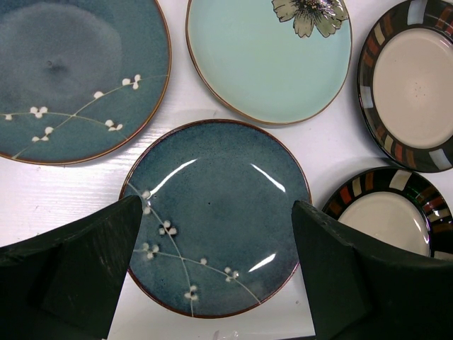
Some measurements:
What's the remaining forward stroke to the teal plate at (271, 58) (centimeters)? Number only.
22.3
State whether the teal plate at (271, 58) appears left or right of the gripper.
right
